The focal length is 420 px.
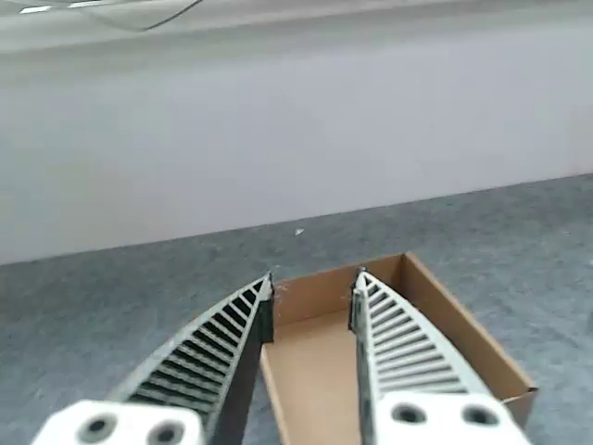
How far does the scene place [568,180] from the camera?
553 millimetres

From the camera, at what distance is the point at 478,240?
0.457 meters

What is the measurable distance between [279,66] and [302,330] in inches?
10.54

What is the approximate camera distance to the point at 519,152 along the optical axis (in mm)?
535

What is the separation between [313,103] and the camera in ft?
1.518

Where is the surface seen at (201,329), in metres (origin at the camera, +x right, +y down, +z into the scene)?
(-0.023, 0.027, 0.103)

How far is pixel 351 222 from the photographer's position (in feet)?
1.691

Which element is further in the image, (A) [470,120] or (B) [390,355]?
(A) [470,120]

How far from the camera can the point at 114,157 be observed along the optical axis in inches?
18.00

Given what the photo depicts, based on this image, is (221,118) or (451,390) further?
(221,118)

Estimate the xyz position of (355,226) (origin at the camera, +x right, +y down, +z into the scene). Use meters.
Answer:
(0.072, 0.006, 0.504)

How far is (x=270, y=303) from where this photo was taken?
0.121 m

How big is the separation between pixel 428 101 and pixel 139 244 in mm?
385

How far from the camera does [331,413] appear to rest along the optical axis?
29.4 centimetres

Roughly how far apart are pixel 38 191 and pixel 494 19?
529mm

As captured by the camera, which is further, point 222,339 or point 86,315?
point 86,315

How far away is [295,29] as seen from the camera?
42.1 cm

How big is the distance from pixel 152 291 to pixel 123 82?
213 millimetres

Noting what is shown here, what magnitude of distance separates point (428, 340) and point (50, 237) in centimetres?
51.1

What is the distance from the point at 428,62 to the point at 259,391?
37.7cm

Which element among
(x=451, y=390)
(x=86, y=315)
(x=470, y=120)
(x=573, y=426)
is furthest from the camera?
(x=470, y=120)

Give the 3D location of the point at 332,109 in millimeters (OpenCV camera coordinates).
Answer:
(41, -125, 470)

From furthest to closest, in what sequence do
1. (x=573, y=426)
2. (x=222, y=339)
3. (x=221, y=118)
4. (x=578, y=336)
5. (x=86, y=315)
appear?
(x=221, y=118) → (x=86, y=315) → (x=578, y=336) → (x=573, y=426) → (x=222, y=339)
